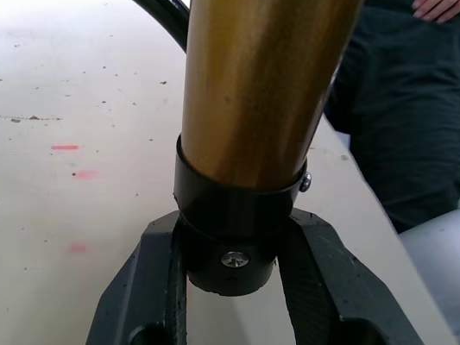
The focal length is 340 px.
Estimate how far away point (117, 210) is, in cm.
13.2
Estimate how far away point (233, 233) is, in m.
0.077
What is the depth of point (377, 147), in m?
0.582
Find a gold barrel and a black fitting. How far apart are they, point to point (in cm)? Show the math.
Gold barrel: at (288, 43), depth ≈ 5.4 cm
Black fitting: at (225, 220), depth ≈ 7.5 cm
Difference in the image plane ≈ 3.2 cm
Depth difference = 7.5 − 5.4 = 2.1 cm
Distance = √(difference in the image plane² + depth difference²) = √(3.2² + 2.1²) = 3.8 cm
